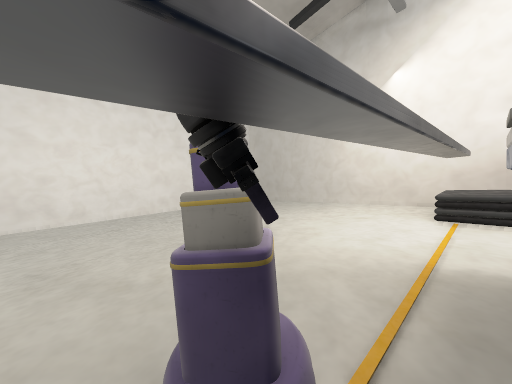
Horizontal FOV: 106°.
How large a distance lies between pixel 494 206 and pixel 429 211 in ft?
3.46

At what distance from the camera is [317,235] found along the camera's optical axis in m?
2.29

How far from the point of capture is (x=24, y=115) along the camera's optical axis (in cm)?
386.0

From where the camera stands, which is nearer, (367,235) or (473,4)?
(367,235)

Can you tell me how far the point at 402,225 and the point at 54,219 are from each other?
6.35m

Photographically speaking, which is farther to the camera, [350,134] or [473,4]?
[473,4]

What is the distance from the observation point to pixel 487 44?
2.91 meters

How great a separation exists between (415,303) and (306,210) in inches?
123.76

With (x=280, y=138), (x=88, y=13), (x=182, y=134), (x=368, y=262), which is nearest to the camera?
(x=88, y=13)

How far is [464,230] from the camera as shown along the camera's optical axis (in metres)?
2.10

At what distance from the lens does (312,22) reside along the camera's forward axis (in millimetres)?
4547

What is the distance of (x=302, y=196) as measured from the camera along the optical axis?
5751mm

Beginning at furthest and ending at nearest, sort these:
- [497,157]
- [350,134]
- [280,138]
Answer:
[280,138] > [497,157] > [350,134]

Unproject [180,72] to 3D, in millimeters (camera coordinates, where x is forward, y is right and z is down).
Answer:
(107, -42, -66)

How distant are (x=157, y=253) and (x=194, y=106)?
2.24m

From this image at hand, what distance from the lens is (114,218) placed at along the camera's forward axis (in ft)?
15.66

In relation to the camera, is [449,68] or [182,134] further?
[182,134]

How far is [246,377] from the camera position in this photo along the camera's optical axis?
0.45m

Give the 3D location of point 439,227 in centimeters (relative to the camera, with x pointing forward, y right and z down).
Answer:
(227.2, 214.4, 41.5)

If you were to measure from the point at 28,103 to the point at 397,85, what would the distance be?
731.4 centimetres

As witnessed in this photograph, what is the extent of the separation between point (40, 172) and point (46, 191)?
399 mm

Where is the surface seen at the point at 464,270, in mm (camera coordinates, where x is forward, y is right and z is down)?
(1285, 1377, 518)

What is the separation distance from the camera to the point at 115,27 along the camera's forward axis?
0.07m
